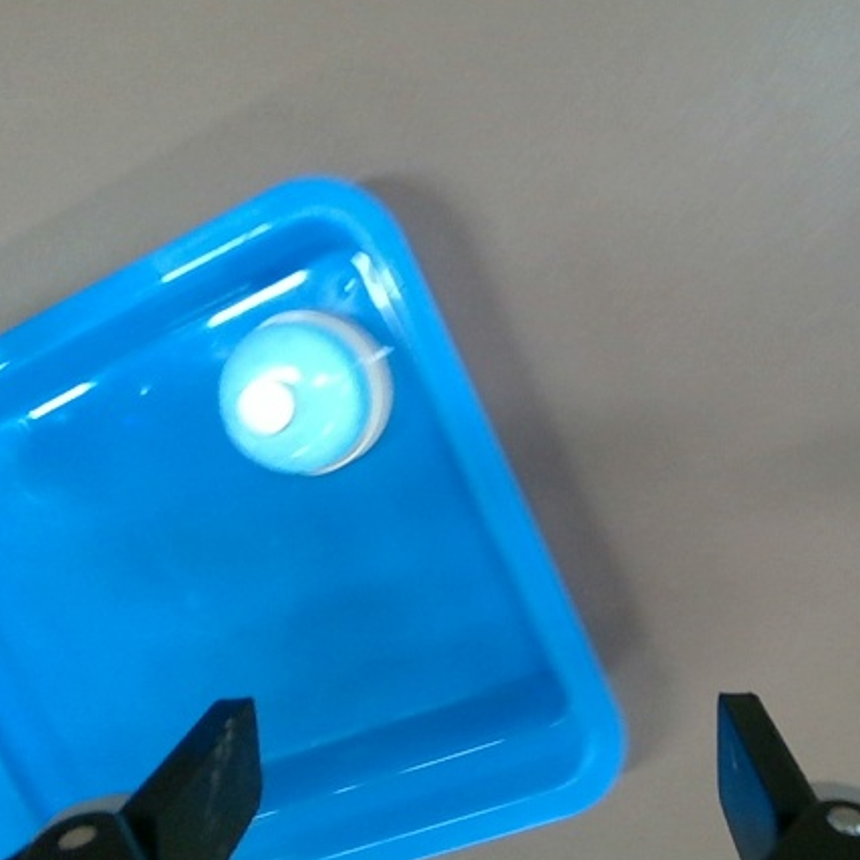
Prompt: From the wrist camera view, how far is the blue tray at (105,572) from the fingertips?
Response: 25.8 cm.

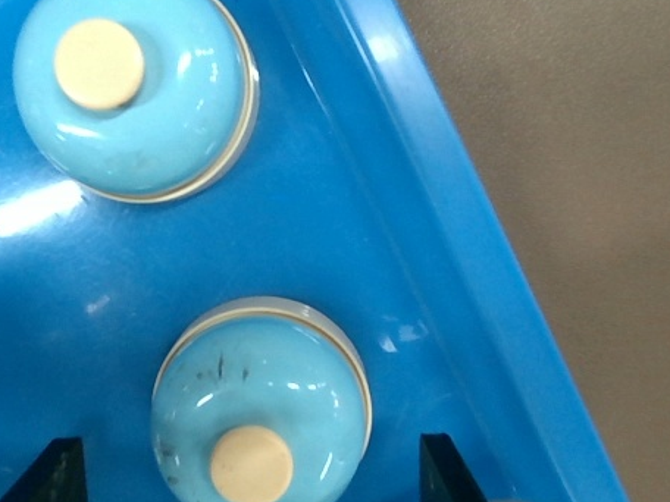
Prompt: From the wrist camera view, how far is the tray at (3,308) from the fingertips?
Response: 8.8 cm.

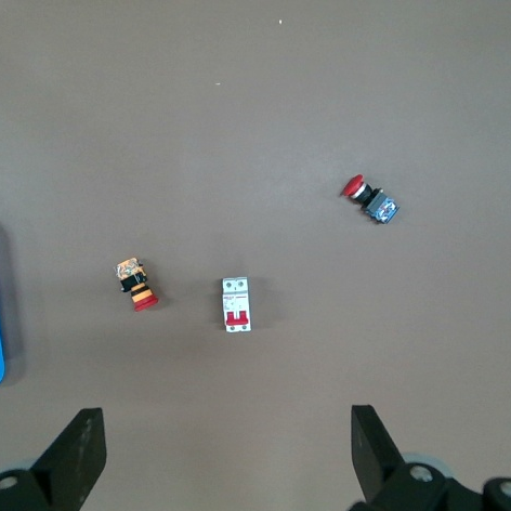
Prompt: From the wrist camera view, how far is the white circuit breaker at (235,287) from the fingertips?
Response: 44.4 cm.

